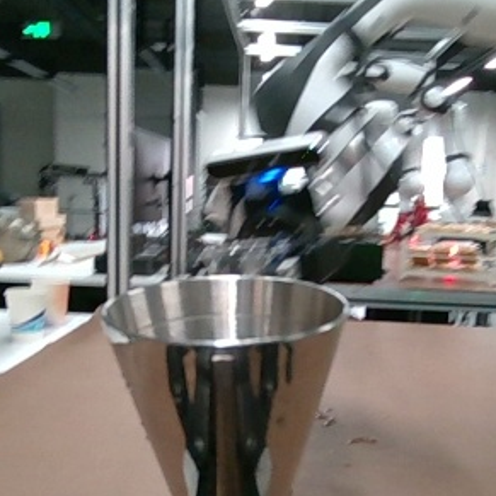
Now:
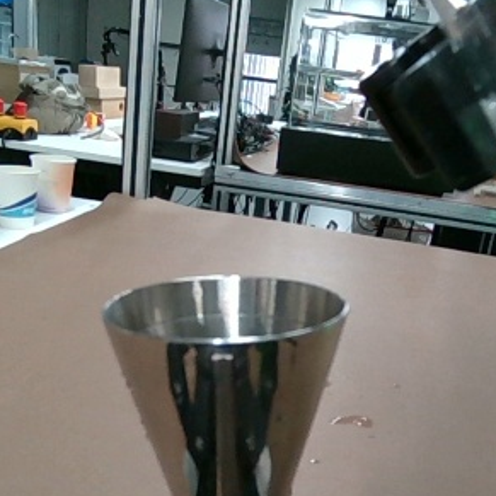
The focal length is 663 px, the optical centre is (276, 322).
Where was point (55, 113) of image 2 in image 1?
[13, 244]
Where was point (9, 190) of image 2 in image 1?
[23, 309]
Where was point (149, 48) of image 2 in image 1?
[125, 177]
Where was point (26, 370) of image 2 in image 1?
[109, 434]
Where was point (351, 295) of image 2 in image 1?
hidden
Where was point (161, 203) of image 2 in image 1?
hidden
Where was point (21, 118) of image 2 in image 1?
out of view
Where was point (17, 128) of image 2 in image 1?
out of view
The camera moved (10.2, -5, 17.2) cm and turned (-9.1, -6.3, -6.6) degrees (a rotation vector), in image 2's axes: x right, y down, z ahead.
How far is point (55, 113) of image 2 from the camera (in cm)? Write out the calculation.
Match in image 1: (13, 244)
Lens distortion: small
Without the rotation = (13, 244) rotated by (9.1, 6.3, 6.6) degrees = (103, 113)
Shift in x = 103 - 55 = 48 px
Pixels from centre = 103 - 276 = -173 px
Depth = (focal length · move right - pixels from centre · move ahead) / shift = (663 · 10.2 - (-173) · 17.2) / 48 = (6762.6 - (-2975.6)) / 48 = 9738.2 / 48 = 202.9 cm
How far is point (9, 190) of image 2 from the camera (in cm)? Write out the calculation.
Match in image 1: (23, 309)
Lens distortion: small
Without the rotation = (23, 309) rotated by (9.1, 6.3, 6.6) degrees = (109, 180)
Shift in x = 109 - 9 = 100 px
Pixels from centre = 109 - 276 = -167 px
Depth = (focal length · move right - pixels from centre · move ahead) / shift = (663 · 10.2 - (-167) · 17.2) / 100 = (6762.6 - (-2872.4)) / 100 = 9635 / 100 = 96.3 cm
